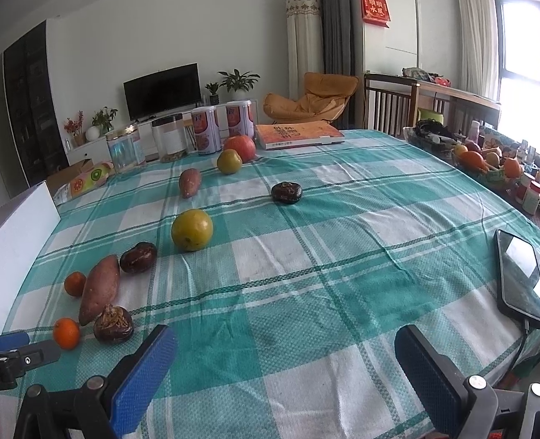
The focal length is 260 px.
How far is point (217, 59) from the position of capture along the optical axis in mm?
2494

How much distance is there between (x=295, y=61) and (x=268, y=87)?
461mm

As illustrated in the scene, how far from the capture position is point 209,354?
18.2 centimetres

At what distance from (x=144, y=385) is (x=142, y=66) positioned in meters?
3.225

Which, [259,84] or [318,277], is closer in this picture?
[318,277]

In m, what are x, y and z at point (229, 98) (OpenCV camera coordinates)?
(-0.472, -1.413, 2.729)

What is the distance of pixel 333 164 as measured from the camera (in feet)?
1.615

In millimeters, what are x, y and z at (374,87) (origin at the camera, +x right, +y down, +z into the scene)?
(969, -1309, 2116)

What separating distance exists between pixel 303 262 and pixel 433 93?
2.992m

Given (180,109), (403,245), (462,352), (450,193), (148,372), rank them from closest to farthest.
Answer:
(148,372) < (462,352) < (403,245) < (450,193) < (180,109)

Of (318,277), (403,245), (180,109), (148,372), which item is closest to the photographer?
(148,372)

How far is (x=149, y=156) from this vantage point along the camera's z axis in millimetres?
660

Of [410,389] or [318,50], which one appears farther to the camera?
[318,50]

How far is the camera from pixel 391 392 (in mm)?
137

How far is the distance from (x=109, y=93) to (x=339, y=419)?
335.7 centimetres

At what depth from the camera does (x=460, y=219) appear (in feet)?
1.020

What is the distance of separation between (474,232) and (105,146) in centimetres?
324.1

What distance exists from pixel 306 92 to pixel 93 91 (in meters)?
2.448

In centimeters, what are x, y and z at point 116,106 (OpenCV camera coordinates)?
(-180.4, -138.8, 243.0)

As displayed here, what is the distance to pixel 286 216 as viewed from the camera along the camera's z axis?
34.9cm

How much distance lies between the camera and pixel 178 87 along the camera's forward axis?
252.6 centimetres

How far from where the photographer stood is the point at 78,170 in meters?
2.216

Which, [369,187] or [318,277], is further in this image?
[369,187]
